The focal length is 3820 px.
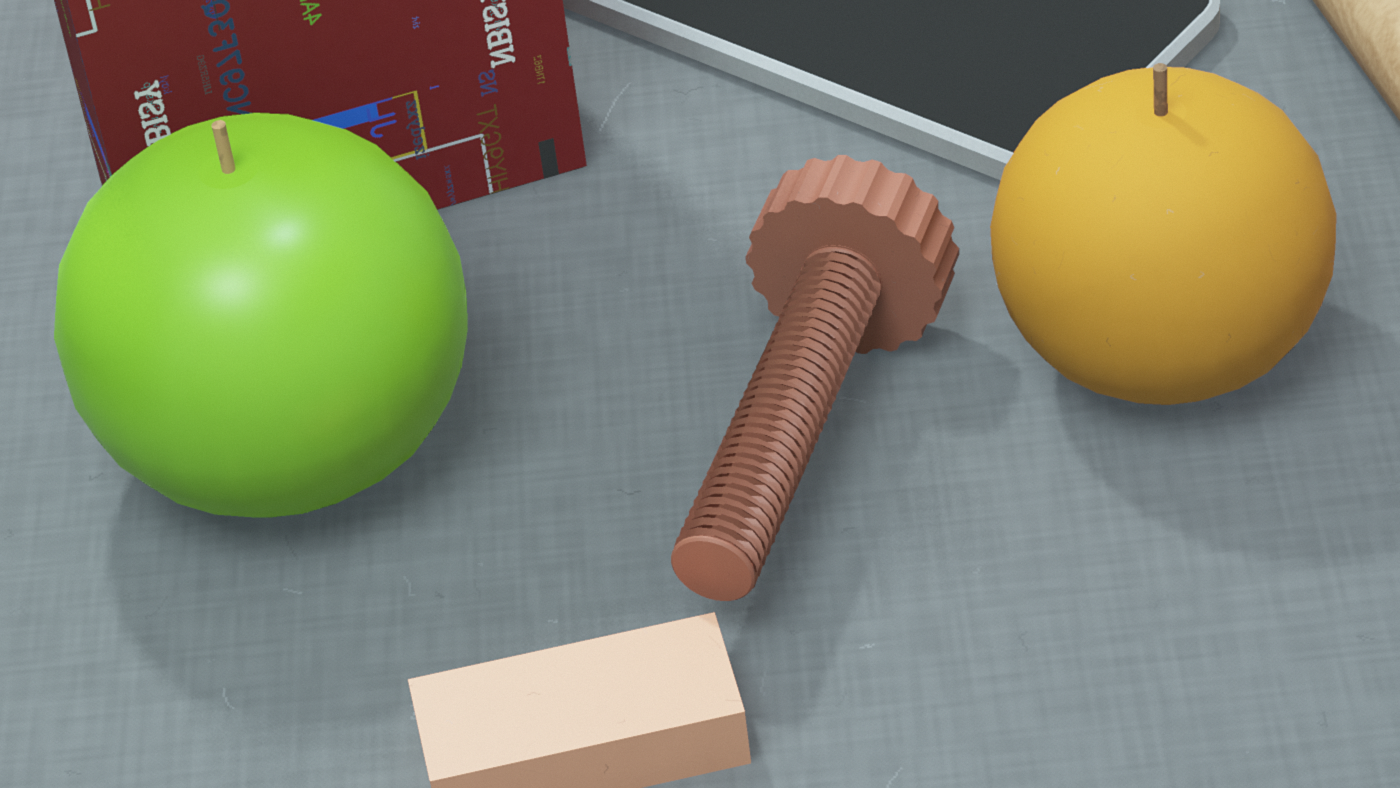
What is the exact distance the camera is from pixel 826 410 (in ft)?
2.269

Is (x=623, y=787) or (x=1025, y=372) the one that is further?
(x=1025, y=372)

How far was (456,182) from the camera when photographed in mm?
771

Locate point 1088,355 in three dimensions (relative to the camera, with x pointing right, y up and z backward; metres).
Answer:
(0.070, 0.007, -0.687)

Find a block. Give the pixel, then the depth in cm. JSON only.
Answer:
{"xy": [587, 713], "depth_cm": 65.0}

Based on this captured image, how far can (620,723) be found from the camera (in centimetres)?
64.8

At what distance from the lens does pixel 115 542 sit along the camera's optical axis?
71.1cm

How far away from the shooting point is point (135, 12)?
72.0cm

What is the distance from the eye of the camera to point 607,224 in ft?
2.513

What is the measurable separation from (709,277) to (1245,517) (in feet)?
0.405

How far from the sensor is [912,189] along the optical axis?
0.712 metres

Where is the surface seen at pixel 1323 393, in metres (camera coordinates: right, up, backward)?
(0.116, 0.000, -0.711)

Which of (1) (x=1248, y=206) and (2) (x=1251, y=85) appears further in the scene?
(2) (x=1251, y=85)

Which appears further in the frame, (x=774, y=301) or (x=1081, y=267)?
(x=774, y=301)

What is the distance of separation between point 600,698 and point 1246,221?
0.142 m

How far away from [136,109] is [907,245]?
15.1cm

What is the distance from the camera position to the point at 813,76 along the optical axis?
30.79 inches

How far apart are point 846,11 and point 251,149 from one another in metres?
0.163
